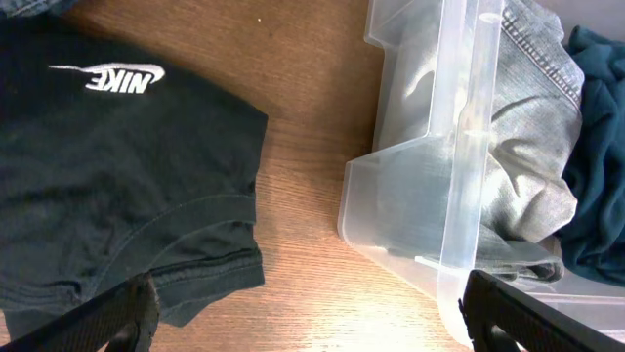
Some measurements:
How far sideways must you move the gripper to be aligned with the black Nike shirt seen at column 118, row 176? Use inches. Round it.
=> left by 4 inches
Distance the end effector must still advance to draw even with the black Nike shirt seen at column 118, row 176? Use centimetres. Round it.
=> 8 centimetres
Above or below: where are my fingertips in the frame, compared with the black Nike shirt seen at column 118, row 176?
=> below
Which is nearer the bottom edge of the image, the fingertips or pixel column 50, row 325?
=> pixel column 50, row 325
